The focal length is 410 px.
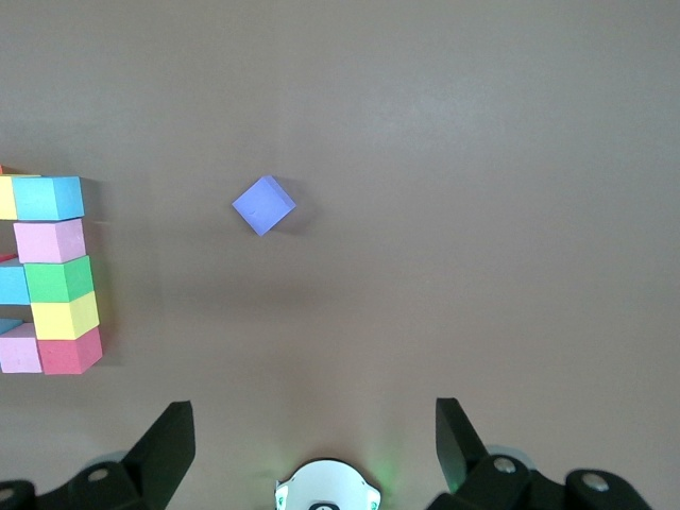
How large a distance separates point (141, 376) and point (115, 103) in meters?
0.45

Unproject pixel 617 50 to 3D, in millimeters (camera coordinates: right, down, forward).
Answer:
(382, -286, 565)

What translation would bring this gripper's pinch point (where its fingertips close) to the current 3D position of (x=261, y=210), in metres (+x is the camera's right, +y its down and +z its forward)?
(-0.101, -0.123, 0.408)

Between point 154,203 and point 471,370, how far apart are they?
22.71 inches

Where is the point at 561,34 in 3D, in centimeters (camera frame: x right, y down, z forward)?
(30.3, -30.8, 56.3)

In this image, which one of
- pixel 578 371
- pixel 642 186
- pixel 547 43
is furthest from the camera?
pixel 578 371

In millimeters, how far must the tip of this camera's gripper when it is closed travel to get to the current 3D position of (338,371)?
545

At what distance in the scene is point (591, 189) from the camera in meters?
0.61

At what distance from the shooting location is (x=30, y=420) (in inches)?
28.86

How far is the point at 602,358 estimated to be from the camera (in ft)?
2.20

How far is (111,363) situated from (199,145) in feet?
1.33

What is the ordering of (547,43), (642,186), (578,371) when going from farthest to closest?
(578,371) → (642,186) → (547,43)

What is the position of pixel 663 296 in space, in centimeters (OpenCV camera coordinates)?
(50.8, 6.4, 64.4)

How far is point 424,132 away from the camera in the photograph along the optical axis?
599 millimetres

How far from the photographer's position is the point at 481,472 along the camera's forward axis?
0.11 metres

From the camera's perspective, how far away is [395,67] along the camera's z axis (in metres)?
0.58

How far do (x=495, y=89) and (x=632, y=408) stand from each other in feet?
1.89

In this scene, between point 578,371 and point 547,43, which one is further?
point 578,371

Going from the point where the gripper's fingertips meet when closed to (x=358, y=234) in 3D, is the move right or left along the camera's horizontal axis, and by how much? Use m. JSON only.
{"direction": "right", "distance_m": 0.036}

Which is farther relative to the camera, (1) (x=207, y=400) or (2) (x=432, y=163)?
(1) (x=207, y=400)

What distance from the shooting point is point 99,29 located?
579 mm

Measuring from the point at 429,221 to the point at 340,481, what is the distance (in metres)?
0.47

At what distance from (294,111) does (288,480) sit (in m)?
0.64

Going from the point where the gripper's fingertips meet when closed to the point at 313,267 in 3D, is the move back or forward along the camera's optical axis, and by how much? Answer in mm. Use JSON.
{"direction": "forward", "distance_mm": 488}

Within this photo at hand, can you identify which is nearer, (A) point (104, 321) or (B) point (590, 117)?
(B) point (590, 117)

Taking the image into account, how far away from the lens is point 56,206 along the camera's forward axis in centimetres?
58.3

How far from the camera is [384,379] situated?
0.69m
